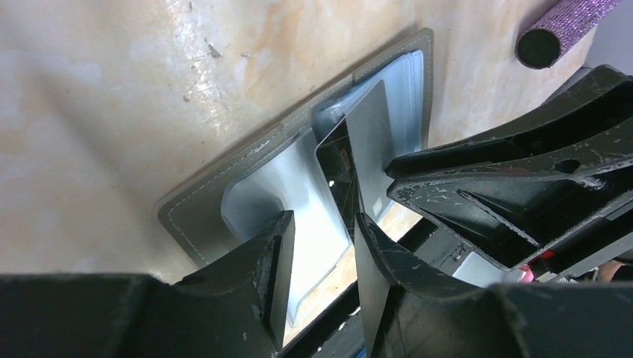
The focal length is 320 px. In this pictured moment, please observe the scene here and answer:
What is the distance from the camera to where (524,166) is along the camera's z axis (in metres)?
0.151

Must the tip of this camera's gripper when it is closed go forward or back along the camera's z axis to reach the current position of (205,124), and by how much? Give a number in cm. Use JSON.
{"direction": "back", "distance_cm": 3.6}

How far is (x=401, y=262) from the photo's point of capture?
0.283 ft

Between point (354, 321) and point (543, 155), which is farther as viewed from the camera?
point (354, 321)

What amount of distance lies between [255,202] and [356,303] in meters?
0.157

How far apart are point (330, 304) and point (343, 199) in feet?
0.300

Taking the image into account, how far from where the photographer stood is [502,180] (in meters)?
0.153

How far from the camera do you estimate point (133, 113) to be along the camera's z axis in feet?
0.314

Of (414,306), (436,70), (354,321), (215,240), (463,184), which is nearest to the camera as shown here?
(414,306)

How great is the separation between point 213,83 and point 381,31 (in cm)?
9.0

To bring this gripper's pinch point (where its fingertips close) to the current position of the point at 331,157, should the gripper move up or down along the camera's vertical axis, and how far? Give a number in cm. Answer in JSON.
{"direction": "up", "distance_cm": 2.9}

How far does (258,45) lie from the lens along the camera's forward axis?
11.5cm

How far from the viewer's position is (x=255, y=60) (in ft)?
0.383

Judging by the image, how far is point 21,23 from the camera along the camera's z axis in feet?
0.240

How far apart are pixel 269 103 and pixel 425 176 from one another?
89 mm

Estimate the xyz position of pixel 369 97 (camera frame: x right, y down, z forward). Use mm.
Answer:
(22, -39, 152)

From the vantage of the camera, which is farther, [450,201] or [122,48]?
[450,201]

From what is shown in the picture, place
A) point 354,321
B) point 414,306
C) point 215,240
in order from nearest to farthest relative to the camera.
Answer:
1. point 414,306
2. point 215,240
3. point 354,321

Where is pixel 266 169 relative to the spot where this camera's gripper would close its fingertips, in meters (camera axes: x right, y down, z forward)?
(-0.024, -0.023, -0.012)

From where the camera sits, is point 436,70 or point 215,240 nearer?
point 215,240

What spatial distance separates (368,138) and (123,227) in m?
0.113

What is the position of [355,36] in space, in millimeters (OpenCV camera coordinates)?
(15, -65, 146)

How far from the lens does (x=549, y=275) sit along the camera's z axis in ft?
0.547

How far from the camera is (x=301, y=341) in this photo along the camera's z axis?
22.9cm

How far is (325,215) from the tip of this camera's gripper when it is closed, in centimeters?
2.7

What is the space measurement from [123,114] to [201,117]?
0.079 feet

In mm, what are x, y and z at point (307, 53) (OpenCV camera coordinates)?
(-6, -51, 132)
